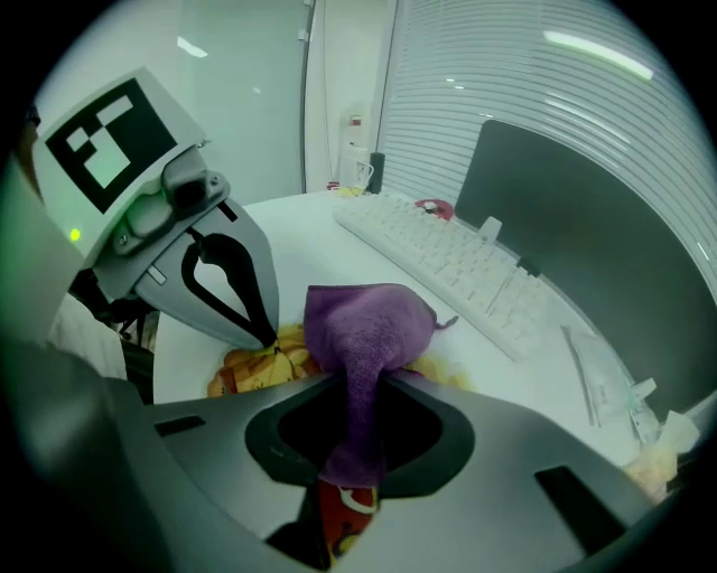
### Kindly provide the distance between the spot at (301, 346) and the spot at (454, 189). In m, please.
0.512

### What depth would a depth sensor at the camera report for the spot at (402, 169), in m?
0.503

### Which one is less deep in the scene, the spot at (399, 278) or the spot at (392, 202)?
spot at (399, 278)

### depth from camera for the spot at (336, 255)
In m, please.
0.240

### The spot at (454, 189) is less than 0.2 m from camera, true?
Nope.

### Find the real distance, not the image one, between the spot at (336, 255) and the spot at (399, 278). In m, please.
0.094

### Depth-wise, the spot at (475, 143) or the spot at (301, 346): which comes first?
spot at (301, 346)

